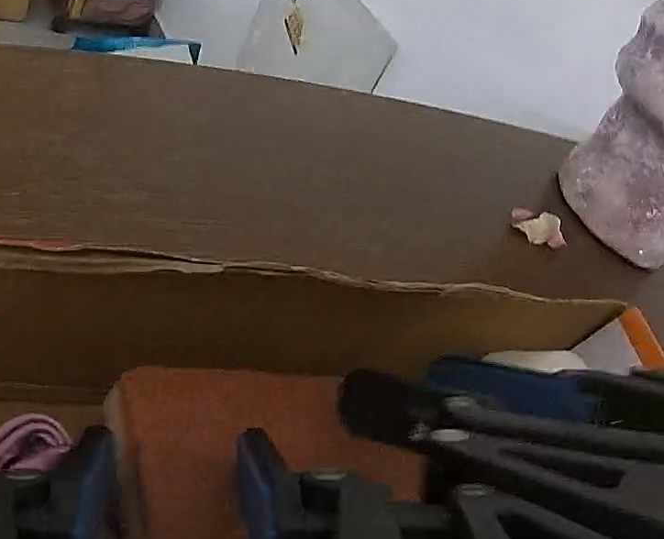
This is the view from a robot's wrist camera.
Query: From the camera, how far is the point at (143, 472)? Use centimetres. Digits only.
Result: 14.8
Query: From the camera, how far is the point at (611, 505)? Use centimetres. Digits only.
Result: 9.6
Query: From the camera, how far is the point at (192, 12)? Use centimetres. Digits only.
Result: 159.2
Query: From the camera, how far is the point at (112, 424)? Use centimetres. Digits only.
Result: 16.1
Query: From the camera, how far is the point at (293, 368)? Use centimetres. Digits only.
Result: 21.3
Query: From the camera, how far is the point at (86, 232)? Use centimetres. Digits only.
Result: 25.0
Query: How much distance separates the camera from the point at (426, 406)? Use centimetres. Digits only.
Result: 15.4
